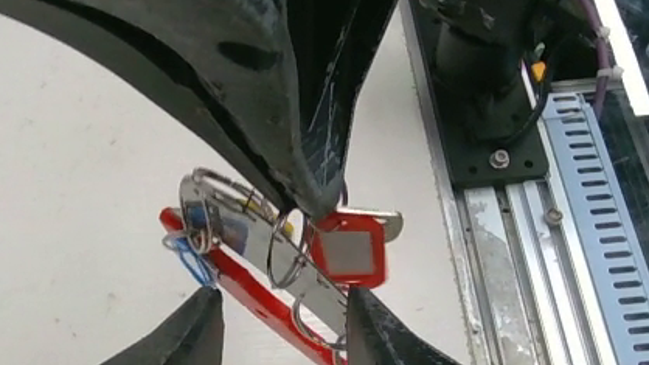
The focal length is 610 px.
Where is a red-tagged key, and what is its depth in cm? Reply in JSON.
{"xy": [350, 241], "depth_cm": 16.5}
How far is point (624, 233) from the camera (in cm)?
41.5
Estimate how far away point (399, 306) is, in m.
0.403
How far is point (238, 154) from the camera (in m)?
0.121
